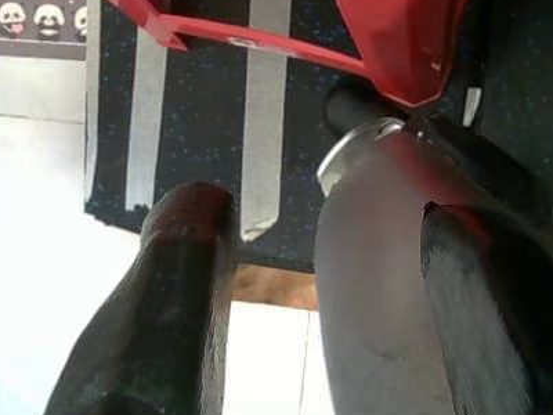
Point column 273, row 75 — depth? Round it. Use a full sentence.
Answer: Point column 273, row 75 lies at roughly 61 cm from the camera.
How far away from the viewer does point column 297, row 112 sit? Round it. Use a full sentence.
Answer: The z-distance from the camera to point column 297, row 112 is 62 cm.
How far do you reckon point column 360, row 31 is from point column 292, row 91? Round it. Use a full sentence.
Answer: The distance of point column 360, row 31 from point column 292, row 91 is about 28 cm.
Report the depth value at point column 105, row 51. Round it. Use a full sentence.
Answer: Relative to the camera, point column 105, row 51 sits at a depth of 63 cm.
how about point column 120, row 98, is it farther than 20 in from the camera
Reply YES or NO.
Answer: YES
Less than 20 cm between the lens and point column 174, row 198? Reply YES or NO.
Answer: YES
